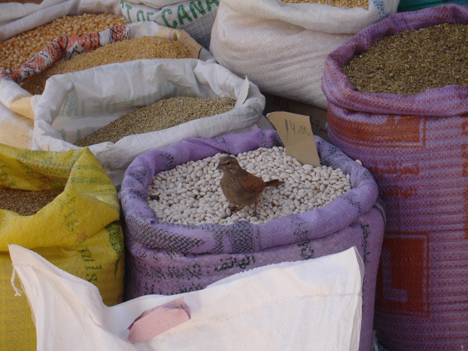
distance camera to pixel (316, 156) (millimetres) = 1449
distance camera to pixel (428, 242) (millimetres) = 1355
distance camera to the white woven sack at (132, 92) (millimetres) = 1770
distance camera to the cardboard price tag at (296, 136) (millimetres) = 1453
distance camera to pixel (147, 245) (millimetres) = 1261
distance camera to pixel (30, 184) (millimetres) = 1455
